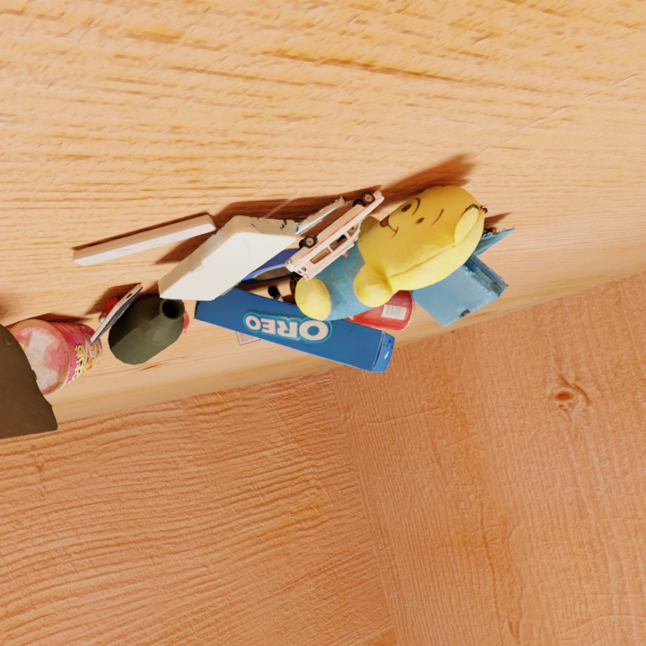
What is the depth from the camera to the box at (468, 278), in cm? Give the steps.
Edges: (417, 304), (513, 228)
Real size parallel to the image plane ~ 17.8 cm
Apparent size = sqrt((513 - 417)**2 + (304 - 228)**2) = 122 px
Focal length ~ 820 px
Distance = focal length * real size / apparent size = 820 * 17.8 / 122 = 119.6 cm
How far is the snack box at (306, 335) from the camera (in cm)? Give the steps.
Edges: (197, 302), (390, 360)
Real size parallel to the image plane ~ 26.6 cm
Apparent size = sqrt((390 - 197)**2 + (360 - 302)**2) = 202 px
Distance = focal length * real size / apparent size = 820 * 26.6 / 202 = 108.0 cm
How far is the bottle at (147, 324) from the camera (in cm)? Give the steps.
Edges: (179, 300), (119, 360)
Real size parallel to the image plane ~ 10.9 cm
Apparent size = sqrt((179 - 119)**2 + (360 - 300)**2) = 85 px
Distance = focal length * real size / apparent size = 820 * 10.9 / 85 = 105.2 cm
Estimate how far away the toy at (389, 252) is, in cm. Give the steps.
Edges: (302, 313), (482, 206)
Real size parallel to the image plane ~ 21.5 cm
Apparent size = sqrt((482 - 302)**2 + (313 - 206)**2) = 209 px
Distance = focal length * real size / apparent size = 820 * 21.5 / 209 = 84.4 cm
